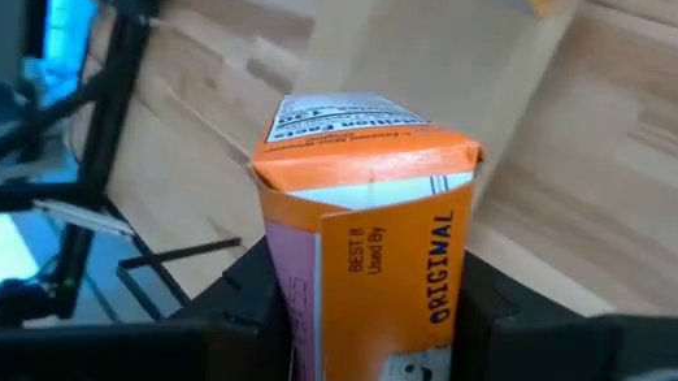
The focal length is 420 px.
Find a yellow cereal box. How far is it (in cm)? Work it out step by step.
Position in the image: (364, 172)
Opposite edges: (270, 247), (464, 247)
Size in pixels = 464 - 270 = 194 px
True size ≈ 3.3 cm
Depth = focal length × true size / size in pixels = 420 × 3.3 / 194 = 7.1 cm
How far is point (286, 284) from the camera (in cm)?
7.0
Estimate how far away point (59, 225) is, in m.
0.80
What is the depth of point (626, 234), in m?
0.29
